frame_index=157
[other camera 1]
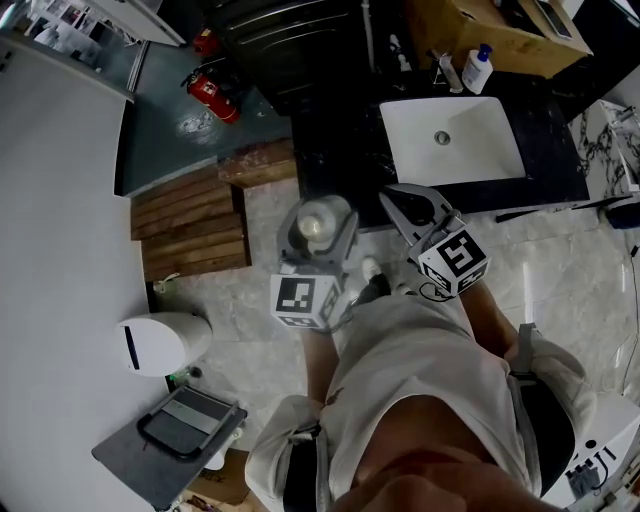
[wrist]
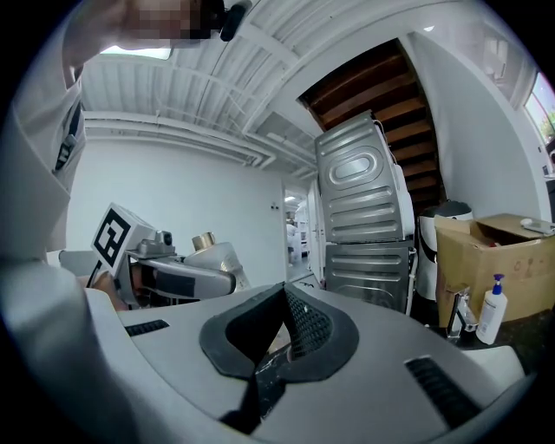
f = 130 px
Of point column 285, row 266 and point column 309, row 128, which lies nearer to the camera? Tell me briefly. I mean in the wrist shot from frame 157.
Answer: Point column 309, row 128 is the nearer one.
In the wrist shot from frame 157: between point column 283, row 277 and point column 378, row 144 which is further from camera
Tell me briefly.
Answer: My answer is point column 283, row 277.
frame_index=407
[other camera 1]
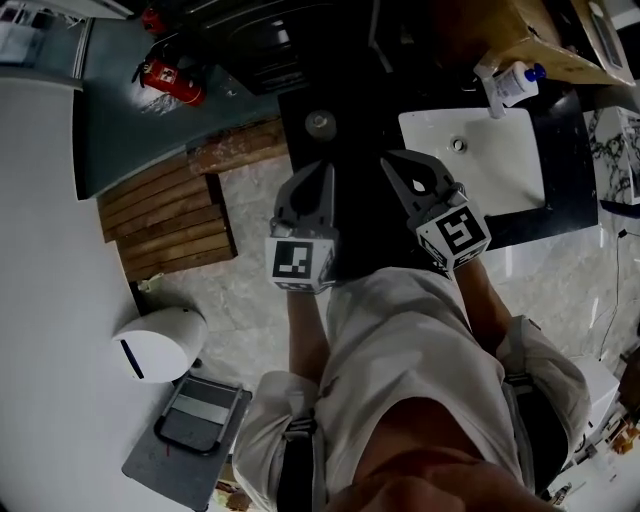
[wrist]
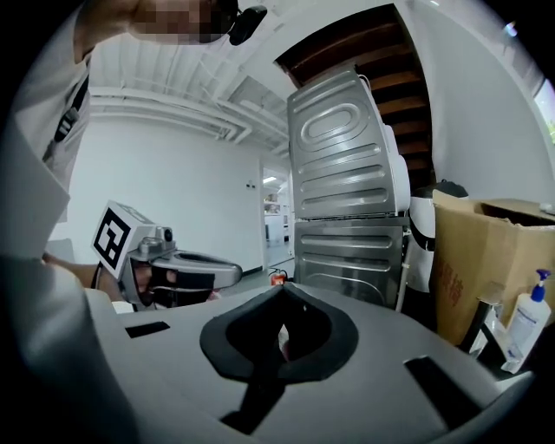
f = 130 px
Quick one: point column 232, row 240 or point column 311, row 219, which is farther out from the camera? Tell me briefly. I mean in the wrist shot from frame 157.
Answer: The more distant is point column 311, row 219.
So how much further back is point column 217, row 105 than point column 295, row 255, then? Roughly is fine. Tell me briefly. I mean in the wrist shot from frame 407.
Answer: It's 2 ft deeper.
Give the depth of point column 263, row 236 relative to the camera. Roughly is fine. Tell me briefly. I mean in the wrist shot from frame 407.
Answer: Maybe 8 ft.
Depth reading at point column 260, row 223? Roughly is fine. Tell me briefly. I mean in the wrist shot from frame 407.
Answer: 7 ft from the camera.
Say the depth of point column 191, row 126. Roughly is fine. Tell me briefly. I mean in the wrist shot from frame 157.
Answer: The camera is 4 ft from point column 191, row 126.
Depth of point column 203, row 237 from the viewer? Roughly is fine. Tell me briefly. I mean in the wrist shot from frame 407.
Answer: About 5 ft from the camera.
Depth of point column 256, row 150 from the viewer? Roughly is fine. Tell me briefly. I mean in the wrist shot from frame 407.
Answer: Close to 7 ft.
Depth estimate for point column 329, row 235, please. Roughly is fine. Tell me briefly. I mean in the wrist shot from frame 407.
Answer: 2 ft or so.
